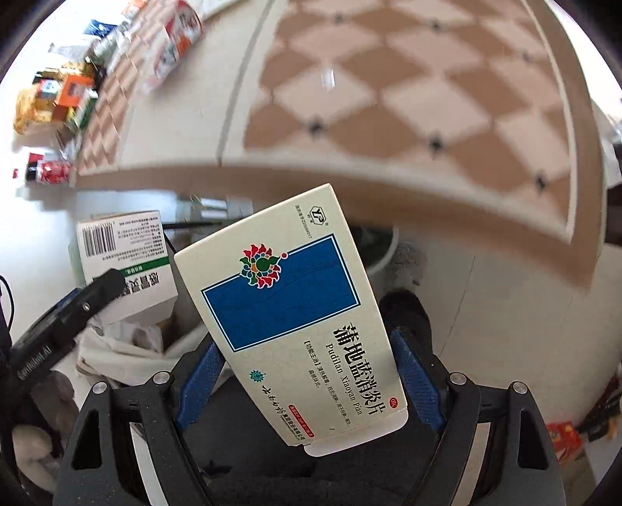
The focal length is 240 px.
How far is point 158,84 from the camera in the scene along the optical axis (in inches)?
6.53

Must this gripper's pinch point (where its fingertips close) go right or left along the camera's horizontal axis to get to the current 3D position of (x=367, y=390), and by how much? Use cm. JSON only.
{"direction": "right", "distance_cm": 2.9}

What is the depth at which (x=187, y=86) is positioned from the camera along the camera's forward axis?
153 millimetres

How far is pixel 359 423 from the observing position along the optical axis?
0.12 metres

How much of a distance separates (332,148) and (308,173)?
20mm

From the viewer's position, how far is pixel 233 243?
3.71 inches

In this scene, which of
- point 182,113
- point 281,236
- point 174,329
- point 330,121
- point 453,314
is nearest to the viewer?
point 281,236

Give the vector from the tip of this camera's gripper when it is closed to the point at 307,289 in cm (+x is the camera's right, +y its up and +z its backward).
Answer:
(-0.2, 2.6, 3.0)

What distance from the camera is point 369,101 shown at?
0.11 metres

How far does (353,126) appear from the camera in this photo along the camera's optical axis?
0.390 ft

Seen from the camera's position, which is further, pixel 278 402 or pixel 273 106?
pixel 273 106

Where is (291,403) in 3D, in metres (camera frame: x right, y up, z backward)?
(-0.009, -0.071, -0.109)

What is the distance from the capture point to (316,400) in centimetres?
11.0

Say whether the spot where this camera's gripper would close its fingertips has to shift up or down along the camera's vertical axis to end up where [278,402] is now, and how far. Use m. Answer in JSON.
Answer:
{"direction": "down", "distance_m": 0.034}

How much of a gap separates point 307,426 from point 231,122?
0.20 meters

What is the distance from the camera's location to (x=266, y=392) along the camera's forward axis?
0.11 metres

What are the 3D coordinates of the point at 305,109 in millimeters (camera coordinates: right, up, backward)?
(-2, 94, -124)

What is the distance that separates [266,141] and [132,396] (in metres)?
0.15

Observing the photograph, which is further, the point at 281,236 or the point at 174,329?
the point at 174,329

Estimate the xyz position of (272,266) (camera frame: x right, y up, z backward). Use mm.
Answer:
(-15, -1, -97)

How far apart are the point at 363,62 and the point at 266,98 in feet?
0.22

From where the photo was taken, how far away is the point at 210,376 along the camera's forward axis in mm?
89

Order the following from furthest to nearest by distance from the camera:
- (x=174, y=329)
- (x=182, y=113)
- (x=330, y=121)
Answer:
(x=174, y=329), (x=182, y=113), (x=330, y=121)

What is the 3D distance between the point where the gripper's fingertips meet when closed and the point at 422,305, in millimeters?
769

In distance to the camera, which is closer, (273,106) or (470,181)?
(470,181)

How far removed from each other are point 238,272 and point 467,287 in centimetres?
85.3

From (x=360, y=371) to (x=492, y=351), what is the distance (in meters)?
0.95
